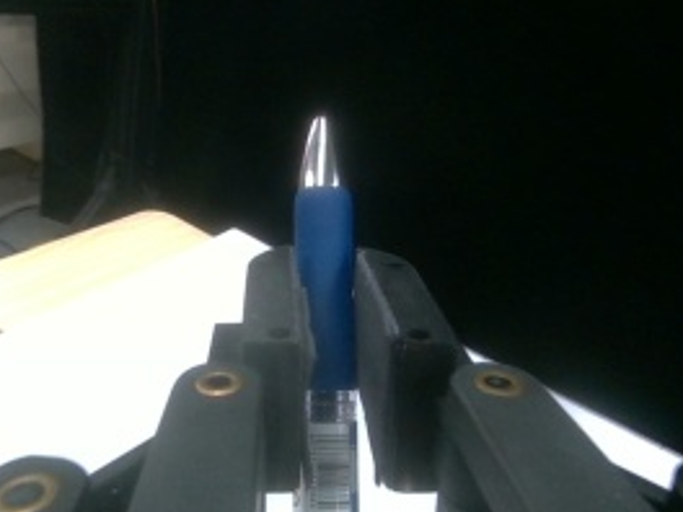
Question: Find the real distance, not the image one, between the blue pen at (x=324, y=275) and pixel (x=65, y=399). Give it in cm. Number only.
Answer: 26.1

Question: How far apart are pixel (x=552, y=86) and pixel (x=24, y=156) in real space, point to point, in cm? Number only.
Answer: 192.4

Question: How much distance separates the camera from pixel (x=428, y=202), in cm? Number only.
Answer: 88.2

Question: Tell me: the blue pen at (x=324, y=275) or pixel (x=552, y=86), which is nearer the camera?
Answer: blue pen at (x=324, y=275)

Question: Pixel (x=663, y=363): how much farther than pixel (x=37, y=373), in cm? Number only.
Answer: 47.9

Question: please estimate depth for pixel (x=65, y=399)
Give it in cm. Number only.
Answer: 30.4

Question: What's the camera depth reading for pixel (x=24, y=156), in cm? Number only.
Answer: 199.3

